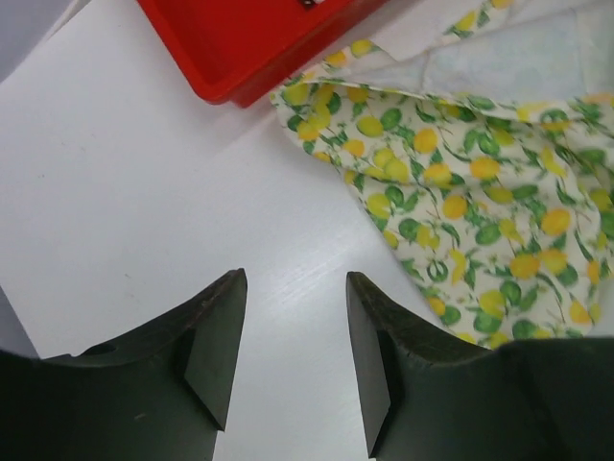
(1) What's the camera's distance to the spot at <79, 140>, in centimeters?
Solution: 42.7 cm
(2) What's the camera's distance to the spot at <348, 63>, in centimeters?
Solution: 35.6 cm
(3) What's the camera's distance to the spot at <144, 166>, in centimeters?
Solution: 40.9 cm
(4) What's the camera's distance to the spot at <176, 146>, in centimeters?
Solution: 40.3 cm
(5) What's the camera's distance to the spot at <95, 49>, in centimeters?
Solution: 42.8 cm
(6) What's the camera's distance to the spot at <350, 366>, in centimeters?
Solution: 36.0 cm
